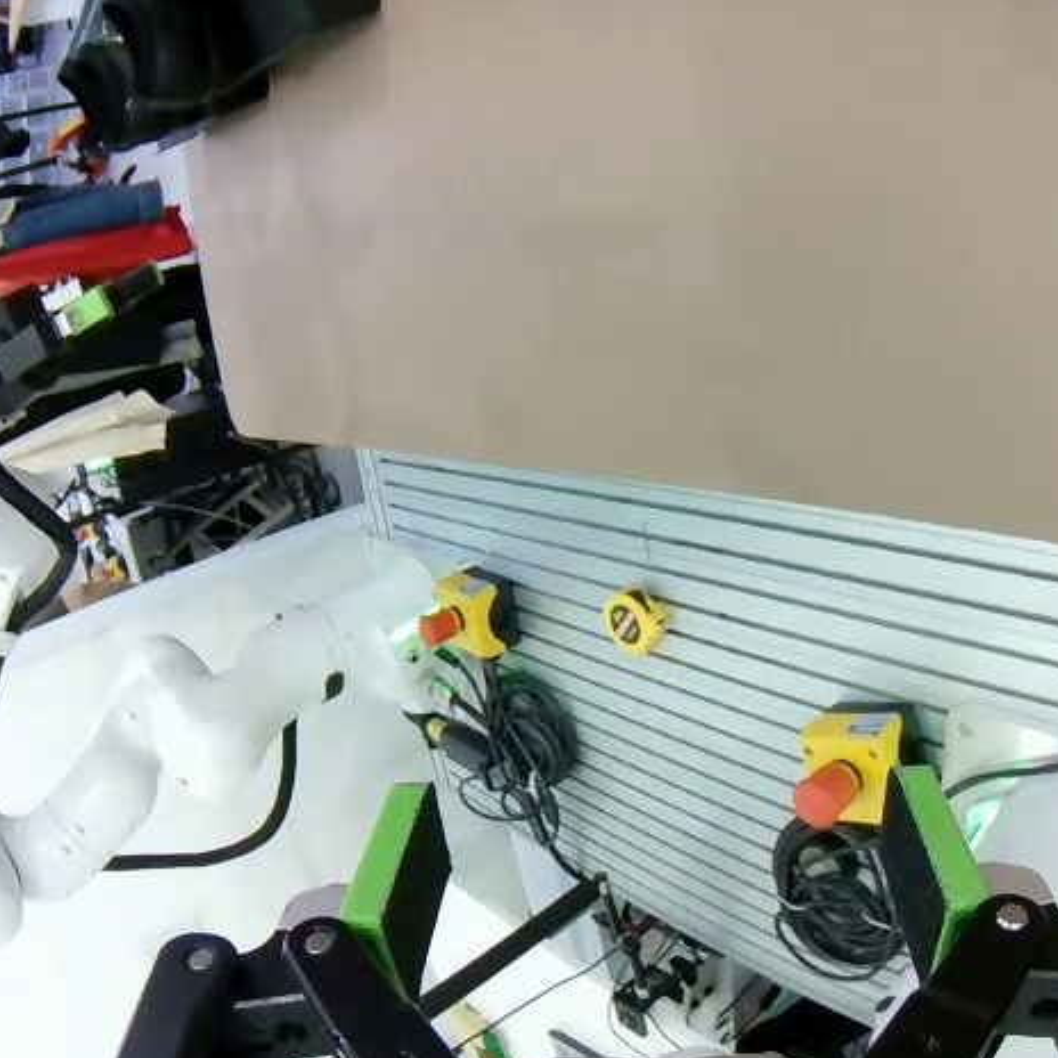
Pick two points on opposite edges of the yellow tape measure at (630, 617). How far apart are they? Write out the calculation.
Actual size ≈ 6.2 cm
Endpoints: (611, 597), (657, 644)
Size in pixels = √((657 − 611)² + (644 − 597)²) = 66 px
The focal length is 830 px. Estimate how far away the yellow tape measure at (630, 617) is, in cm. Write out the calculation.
Distance = focal length × actual size ÷ size in pixels = 830 × 6.2 ÷ 66 = 78.0 cm
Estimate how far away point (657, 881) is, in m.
0.919
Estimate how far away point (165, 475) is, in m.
2.282
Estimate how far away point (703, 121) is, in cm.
38.5
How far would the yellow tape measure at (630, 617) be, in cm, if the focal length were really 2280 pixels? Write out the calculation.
Distance = focal length × actual size ÷ size in pixels = 2280 × 6.2 ÷ 66 = 214.2 cm
